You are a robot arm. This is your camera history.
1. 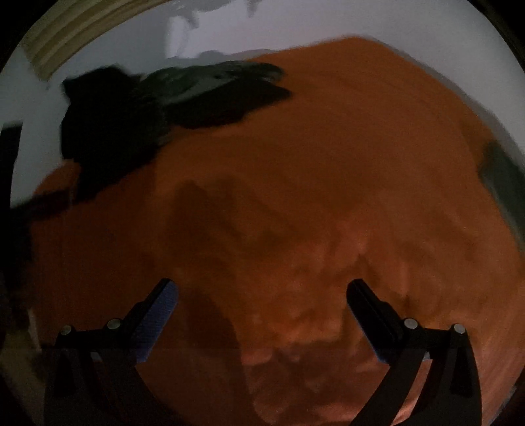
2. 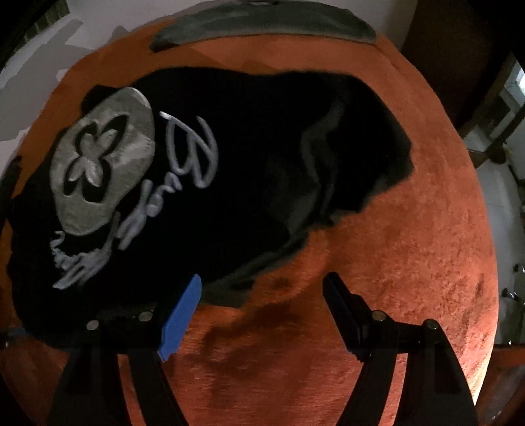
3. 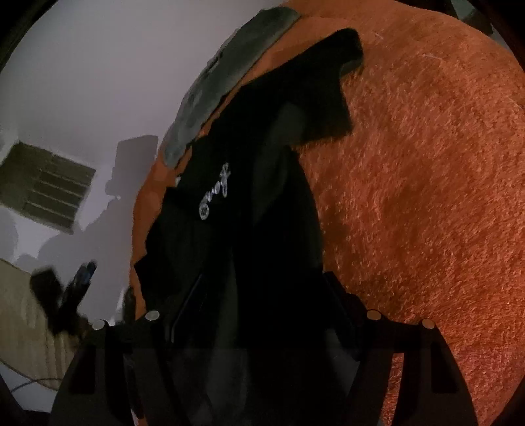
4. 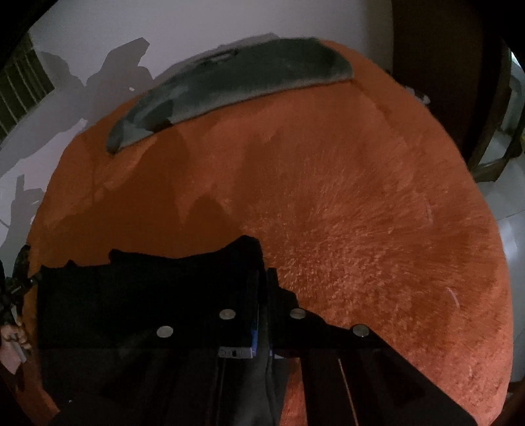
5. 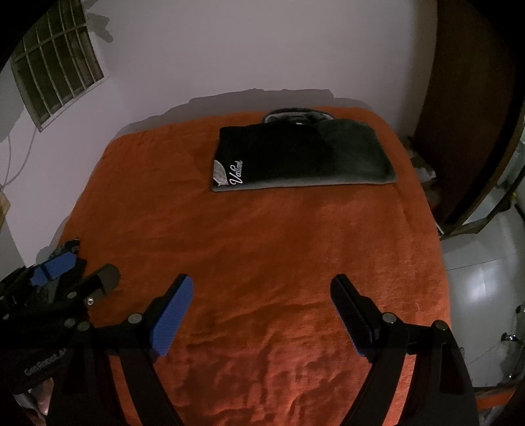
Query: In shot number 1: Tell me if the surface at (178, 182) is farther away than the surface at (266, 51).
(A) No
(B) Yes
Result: (A) No
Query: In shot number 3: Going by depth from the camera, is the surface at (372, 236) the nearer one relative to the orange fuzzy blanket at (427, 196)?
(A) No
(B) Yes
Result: (A) No
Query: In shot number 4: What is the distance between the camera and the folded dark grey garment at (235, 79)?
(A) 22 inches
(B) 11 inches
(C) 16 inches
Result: (B) 11 inches
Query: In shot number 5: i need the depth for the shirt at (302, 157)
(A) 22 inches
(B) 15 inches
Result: (A) 22 inches
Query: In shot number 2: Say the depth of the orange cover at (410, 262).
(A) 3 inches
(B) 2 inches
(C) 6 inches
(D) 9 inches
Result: (C) 6 inches
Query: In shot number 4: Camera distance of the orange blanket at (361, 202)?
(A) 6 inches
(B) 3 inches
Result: (A) 6 inches
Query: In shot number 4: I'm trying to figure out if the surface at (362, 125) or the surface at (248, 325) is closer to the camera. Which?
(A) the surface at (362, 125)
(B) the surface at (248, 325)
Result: (B) the surface at (248, 325)
